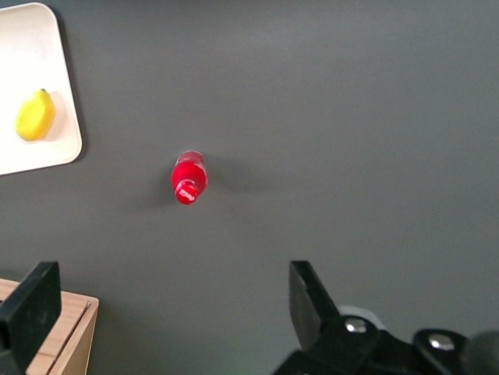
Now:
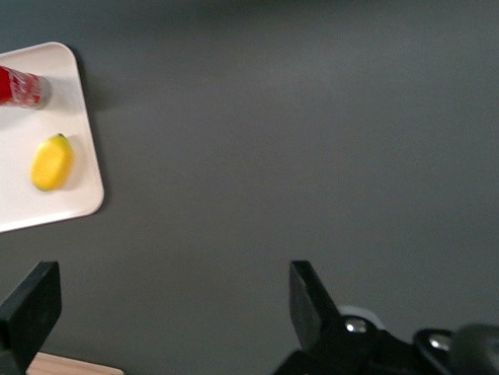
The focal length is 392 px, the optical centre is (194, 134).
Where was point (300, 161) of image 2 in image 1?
[259, 120]
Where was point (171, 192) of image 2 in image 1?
[143, 144]
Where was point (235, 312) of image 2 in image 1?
[197, 250]
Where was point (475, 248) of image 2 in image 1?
[403, 199]
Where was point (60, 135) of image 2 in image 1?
[42, 90]
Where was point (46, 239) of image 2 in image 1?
[29, 184]
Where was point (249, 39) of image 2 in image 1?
[218, 7]
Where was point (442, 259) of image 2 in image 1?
[375, 208]
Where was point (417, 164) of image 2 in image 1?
[360, 126]
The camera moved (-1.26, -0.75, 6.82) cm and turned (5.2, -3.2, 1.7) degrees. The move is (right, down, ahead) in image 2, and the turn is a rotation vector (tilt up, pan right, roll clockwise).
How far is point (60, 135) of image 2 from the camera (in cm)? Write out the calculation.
In image 1: (42, 90)
Lens distortion: small
Without the rotation = (42, 90) rotated by (-5.2, 3.2, -1.7) degrees = (67, 130)
Disparity in x = 67 - 60 = 7 px, too small to triangulate
Depth by eye ~ 58.1 cm
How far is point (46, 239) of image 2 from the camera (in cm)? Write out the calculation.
In image 1: (29, 184)
Lens distortion: small
Without the rotation = (29, 184) rotated by (-5.2, 3.2, -1.7) degrees = (54, 224)
Disparity in y = 224 - 239 = -15 px
Pixels from centre = 224 - 134 = 90 px
Depth = (focal length * move down - pixels from centre * move ahead) / disparity = (392 * (-0.75) - 90 * 6.82) / (-15) = (-294 - 613.8) / (-15) = -907.8 / (-15) = 60.5 cm
